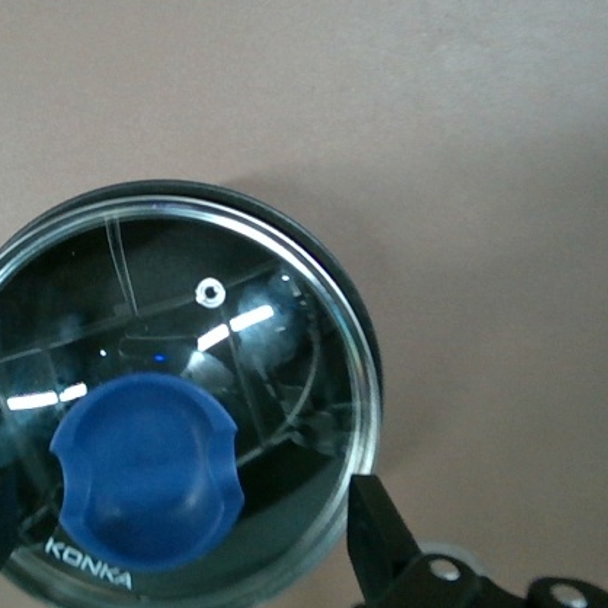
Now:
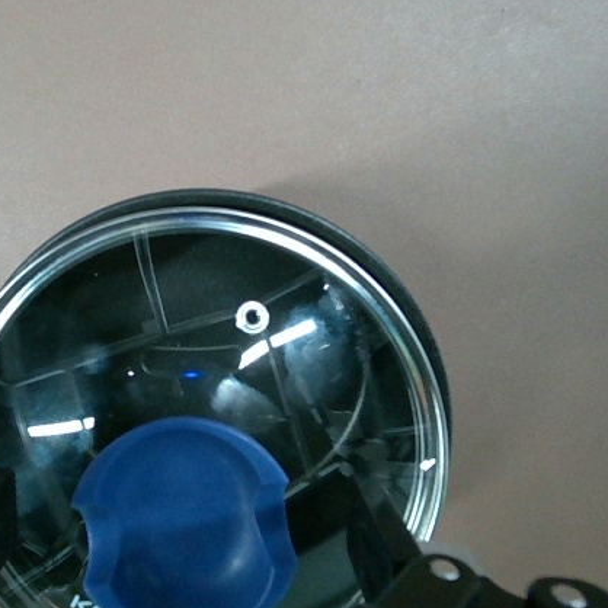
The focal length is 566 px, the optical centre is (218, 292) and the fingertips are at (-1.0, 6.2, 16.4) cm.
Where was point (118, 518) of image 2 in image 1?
[90, 461]
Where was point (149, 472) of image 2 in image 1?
[116, 422]
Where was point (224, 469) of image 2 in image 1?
[182, 418]
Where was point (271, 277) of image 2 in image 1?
[231, 263]
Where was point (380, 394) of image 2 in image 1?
[328, 372]
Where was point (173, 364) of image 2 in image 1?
[144, 349]
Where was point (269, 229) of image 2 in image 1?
[228, 217]
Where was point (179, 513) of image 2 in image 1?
[143, 458]
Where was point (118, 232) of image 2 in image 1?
[92, 216]
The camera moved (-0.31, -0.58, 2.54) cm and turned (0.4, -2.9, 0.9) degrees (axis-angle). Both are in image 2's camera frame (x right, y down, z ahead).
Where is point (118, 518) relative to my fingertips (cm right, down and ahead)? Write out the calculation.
Same point in image 1: (90, 461)
Lens distortion: small
With the camera's turn undone = (90, 461) rotated by (-0.4, 2.9, -0.9) degrees = (122, 465)
Parallax in y = 465 − 518 = -53 px
Pixels from centre = 465 − 292 = 173 px
Depth = (focal length × move down − pixels from centre × move ahead) ÷ parallax = (566 × (-0.58) − 173 × 2.54) ÷ (-53) = (-328.28 − 439.42) ÷ (-53) = -767.7 ÷ (-53) = 14.5 cm
Right of the camera = (x − centre x) × depth ÷ focal length = (118 − 218) × 14.5 ÷ 566 = -2.6 cm
Down from the camera = (y − centre y) × depth ÷ focal length = (518 − 292) × 14.5 ÷ 566 = 5.8 cm
From the fingertips = (right, down, depth) − fingertips = (-2.6, 5.8, 14.5) − (-1.0, 6.2, 16.4) = (-1.6, -0.4, -1.9) cm
Is that point where the fingertips would close? yes
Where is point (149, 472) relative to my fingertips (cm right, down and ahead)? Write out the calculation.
Same point in image 1: (116, 422)
Lens distortion: small
With the camera's turn undone = (116, 422) rotated by (-0.4, 2.9, -0.9) degrees = (147, 427)
Parallax in y = 427 − 472 = -45 px
Pixels from centre = 427 − 292 = 135 px
Depth = (focal length × move down − pixels from centre × move ahead) ÷ parallax = (566 × (-0.58) − 135 × 2.54) ÷ (-45) = (-328.28 − 342.9) ÷ (-45) = -671.18 ÷ (-45) = 14.9 cm
Right of the camera = (x − centre x) × depth ÷ focal length = (149 − 218) × 14.9 ÷ 566 = -1.8 cm
Down from the camera = (y − centre y) × depth ÷ focal length = (472 − 292) × 14.9 ÷ 566 = 4.7 cm
From the fingertips = (right, down, depth) − fingertips = (-1.8, 4.7, 14.9) − (-1.0, 6.2, 16.4) = (-0.8, -1.5, -1.5) cm
Is that point where the fingertips would close? maybe
